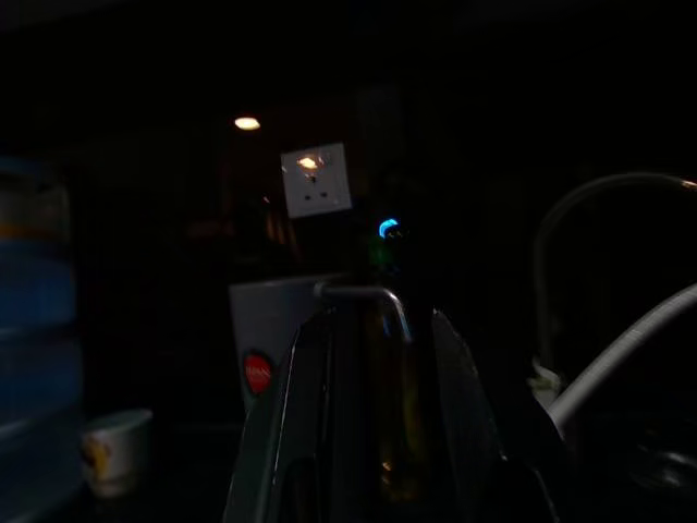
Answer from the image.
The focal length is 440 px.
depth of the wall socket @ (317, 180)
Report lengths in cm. 53.9 centimetres
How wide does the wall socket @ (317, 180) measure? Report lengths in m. 0.082 metres
